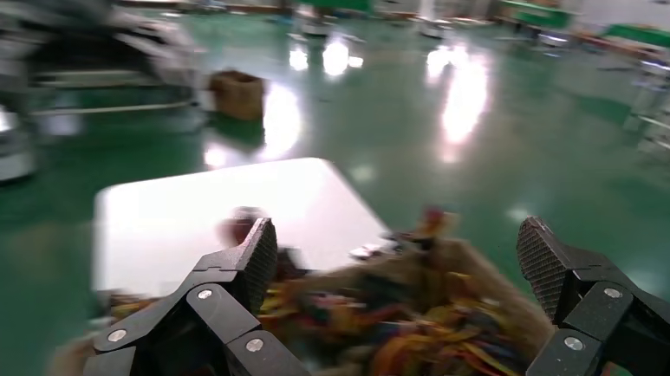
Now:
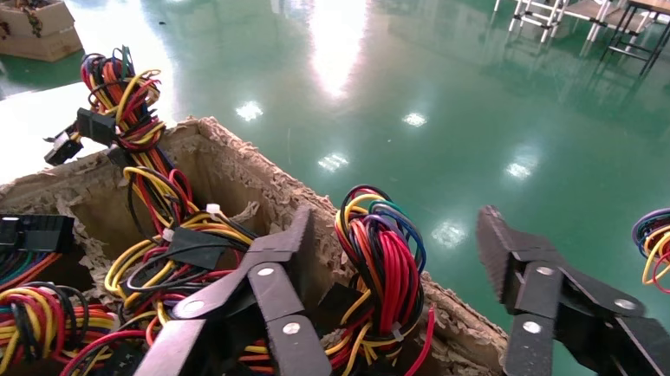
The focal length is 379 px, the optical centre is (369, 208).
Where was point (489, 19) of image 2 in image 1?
[616, 136]
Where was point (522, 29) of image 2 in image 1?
[653, 151]
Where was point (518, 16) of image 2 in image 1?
[650, 138]
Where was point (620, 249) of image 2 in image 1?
out of view
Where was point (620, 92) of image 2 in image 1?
out of view
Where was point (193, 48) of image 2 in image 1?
[346, 122]
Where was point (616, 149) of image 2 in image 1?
out of view
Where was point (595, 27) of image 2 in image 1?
out of view
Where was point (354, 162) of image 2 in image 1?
hidden
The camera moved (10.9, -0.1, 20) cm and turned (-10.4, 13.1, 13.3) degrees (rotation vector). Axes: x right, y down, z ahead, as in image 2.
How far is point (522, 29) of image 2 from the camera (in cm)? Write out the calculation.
Same point in image 1: (653, 151)
Lens distortion: small
Without the rotation = (653, 151) rotated by (10.4, -13.1, -13.3) degrees = (522, 39)
Parallax in y = 39 - 29 = 10 px
Pixels from centre = 39 - 208 = -169 px
Depth = (focal length * move down - pixels from centre * move ahead) / parallax = (379 * (-0.1) - (-169) * 20) / 10 = (-37.9 - (-3380)) / 10 = 3342.1 / 10 = 334.2 cm
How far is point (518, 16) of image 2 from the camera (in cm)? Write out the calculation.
Same point in image 1: (650, 138)
Lens distortion: small
Without the rotation = (650, 138) rotated by (10.4, -13.1, -13.3) degrees = (518, 27)
Parallax in y = 27 - 16 = 11 px
Pixels from centre = 27 - 208 = -181 px
Depth = (focal length * move down - pixels from centre * move ahead) / parallax = (379 * (-0.1) - (-181) * 20) / 11 = (-37.9 - (-3620)) / 11 = 3582.1 / 11 = 325.6 cm
